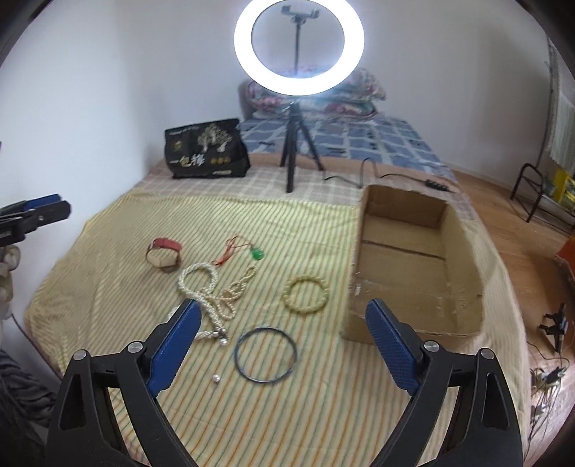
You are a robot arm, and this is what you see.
Query: What's the depth to the red-strap watch located at (163, 254), in mm?
Result: about 340 mm
Query: Give the depth of the tripod located at (291, 136) relative to the camera. [mm]
Result: about 451 mm
Query: Which one is closer up, the black printed bag located at (207, 153) or the open cardboard box located at (411, 266)?
Result: the open cardboard box
Query: Report the depth value at the spot at pixel (271, 228). [mm]
Result: about 380 mm
Query: Which object lies further away from the lens, the loose pearl located at (216, 379) or the spot at pixel (429, 402)?
Result: the loose pearl located at (216, 379)
Query: Along the viewing direction, how far away is the spot at pixel (127, 330), in mm?
Result: about 232 mm
